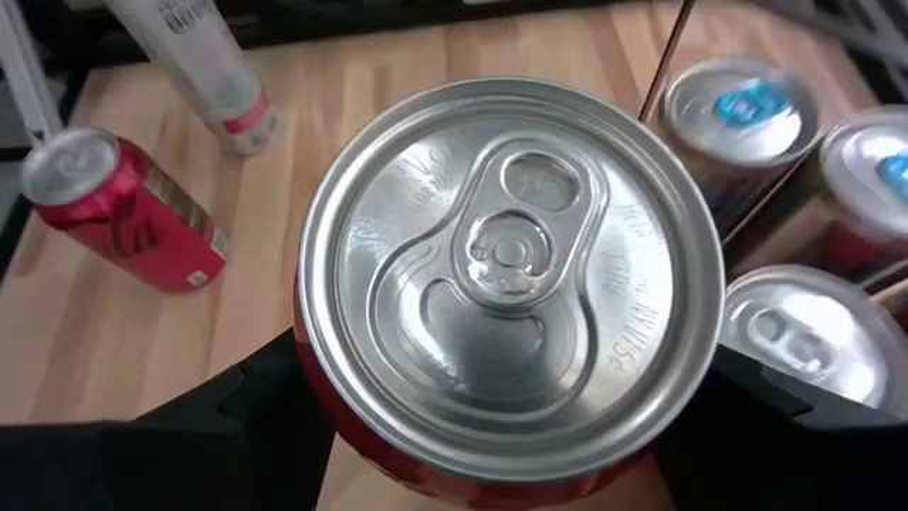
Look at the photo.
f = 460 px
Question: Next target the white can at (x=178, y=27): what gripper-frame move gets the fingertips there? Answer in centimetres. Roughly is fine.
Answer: 19 to the left; 9 up; 23 forward

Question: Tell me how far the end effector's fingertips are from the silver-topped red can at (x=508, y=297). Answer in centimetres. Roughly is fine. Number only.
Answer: 5

